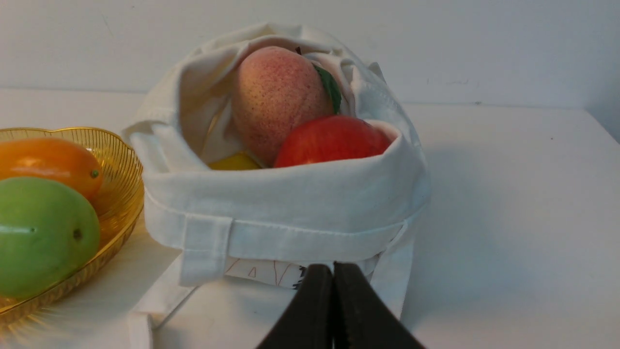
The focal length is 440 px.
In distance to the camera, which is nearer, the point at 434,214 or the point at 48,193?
the point at 48,193

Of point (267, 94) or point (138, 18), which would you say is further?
point (138, 18)

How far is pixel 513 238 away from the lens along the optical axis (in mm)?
375

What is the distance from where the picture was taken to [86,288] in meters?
0.336

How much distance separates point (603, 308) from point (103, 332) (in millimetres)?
349

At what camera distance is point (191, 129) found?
0.937 ft

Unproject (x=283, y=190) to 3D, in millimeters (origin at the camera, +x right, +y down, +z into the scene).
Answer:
(-18, 4, 225)

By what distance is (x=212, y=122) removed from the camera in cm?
30.8

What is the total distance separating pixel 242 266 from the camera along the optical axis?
26.9 centimetres

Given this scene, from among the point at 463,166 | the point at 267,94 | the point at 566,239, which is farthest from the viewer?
the point at 463,166

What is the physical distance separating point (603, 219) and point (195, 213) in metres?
0.351

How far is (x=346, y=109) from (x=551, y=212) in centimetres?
22.3

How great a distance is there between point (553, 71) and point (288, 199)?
1.495 feet

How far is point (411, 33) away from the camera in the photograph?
1.714ft

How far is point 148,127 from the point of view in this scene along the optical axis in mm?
247

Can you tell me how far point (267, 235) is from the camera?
0.780 ft

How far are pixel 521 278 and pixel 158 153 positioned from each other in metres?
0.277

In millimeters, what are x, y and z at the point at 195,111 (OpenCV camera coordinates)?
(-81, -47, 290)

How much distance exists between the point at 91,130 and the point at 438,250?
13.71 inches

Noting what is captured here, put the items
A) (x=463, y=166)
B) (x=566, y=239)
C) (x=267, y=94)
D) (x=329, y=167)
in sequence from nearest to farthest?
1. (x=329, y=167)
2. (x=267, y=94)
3. (x=566, y=239)
4. (x=463, y=166)

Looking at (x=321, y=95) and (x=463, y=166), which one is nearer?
(x=321, y=95)

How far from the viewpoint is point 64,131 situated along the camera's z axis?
434 mm

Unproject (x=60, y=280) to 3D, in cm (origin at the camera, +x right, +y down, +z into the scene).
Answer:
(-18.1, 6.8, 30.8)
